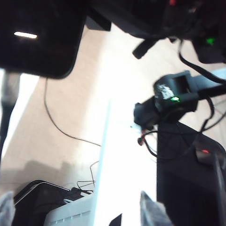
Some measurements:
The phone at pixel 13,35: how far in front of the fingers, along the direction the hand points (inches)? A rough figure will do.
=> Approximately 2 inches
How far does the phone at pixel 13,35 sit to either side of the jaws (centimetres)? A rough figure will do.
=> Left 4 centimetres
